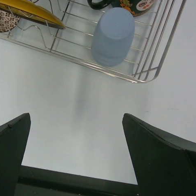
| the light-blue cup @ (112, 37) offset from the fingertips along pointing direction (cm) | 13.8 |
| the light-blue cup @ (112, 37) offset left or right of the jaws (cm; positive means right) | 5.3 |
